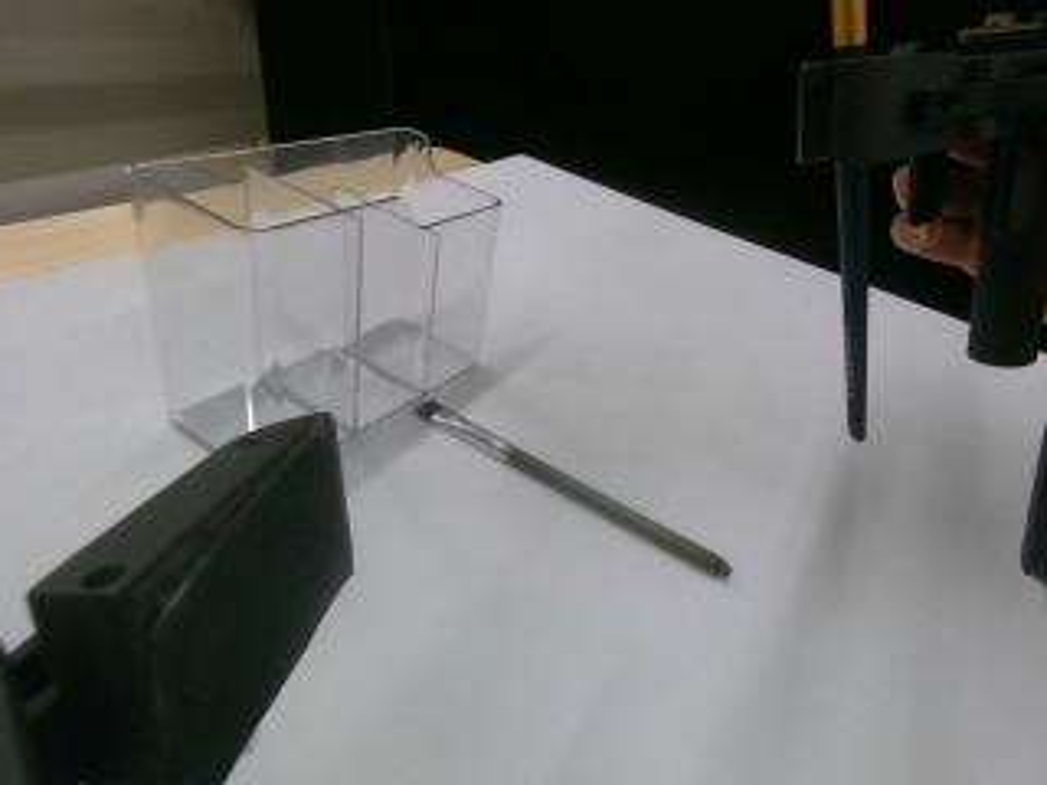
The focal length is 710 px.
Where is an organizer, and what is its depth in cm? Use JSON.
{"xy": [319, 246], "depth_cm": 22.9}
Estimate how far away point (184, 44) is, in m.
1.454
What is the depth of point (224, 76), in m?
1.550
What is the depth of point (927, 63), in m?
0.170
